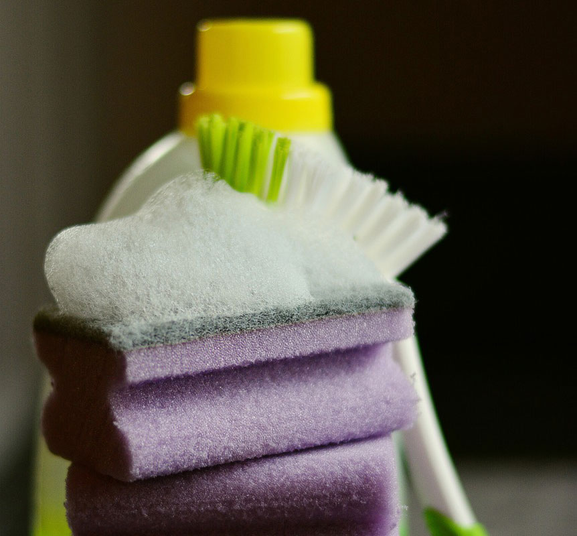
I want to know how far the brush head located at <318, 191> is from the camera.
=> 331 millimetres
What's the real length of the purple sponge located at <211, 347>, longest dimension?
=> 85 millimetres
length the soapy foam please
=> 75 millimetres
